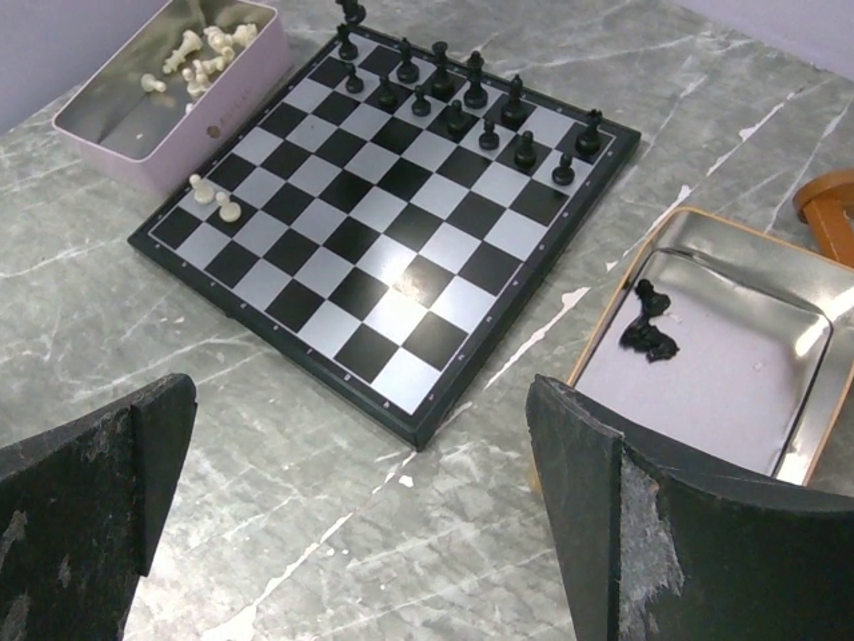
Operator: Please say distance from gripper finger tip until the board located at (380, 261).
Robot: around 26.3 centimeters
